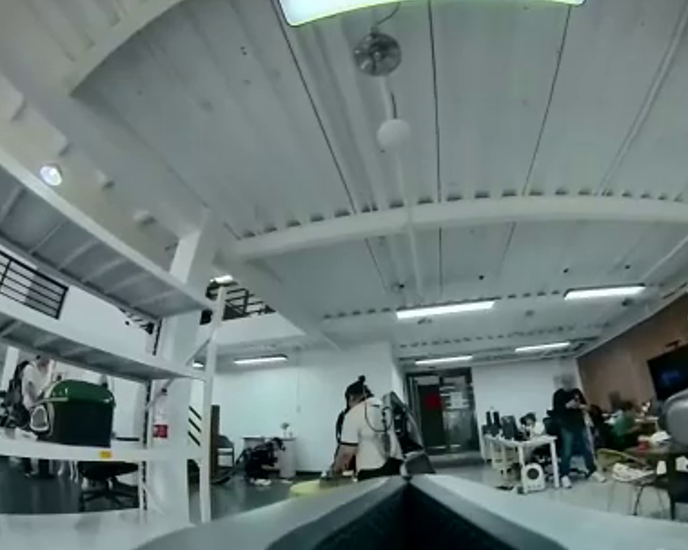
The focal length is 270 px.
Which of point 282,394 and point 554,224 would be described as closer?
point 554,224

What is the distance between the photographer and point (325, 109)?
5.450 ft

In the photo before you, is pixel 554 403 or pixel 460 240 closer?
pixel 460 240

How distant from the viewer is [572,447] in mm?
2474

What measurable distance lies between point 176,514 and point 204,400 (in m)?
0.831

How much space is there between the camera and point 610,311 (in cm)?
340.8

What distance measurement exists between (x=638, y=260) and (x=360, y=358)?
4.495m

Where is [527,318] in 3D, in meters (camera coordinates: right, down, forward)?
(3.025, 0.624, 3.862)

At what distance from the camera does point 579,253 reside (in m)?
2.498

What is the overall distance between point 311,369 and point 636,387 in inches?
226.41

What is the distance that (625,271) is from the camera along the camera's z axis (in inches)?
102.96

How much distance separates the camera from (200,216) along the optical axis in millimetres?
2304

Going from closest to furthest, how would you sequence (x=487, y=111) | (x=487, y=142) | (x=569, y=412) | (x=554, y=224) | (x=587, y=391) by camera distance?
(x=487, y=111), (x=487, y=142), (x=554, y=224), (x=569, y=412), (x=587, y=391)

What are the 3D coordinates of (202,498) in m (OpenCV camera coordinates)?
(-0.795, 1.081, 1.078)

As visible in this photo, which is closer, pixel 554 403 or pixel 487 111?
pixel 487 111

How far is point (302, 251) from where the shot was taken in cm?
291.1

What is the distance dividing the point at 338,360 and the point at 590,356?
16.539 ft

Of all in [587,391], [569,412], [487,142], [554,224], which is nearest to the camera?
[487,142]

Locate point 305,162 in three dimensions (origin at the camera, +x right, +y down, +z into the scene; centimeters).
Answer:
(-28.4, -81.1, 200.7)

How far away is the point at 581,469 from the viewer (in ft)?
7.652

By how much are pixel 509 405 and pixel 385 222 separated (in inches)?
159.43

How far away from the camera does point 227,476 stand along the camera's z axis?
136.46 inches

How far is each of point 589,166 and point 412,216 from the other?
149.7 centimetres
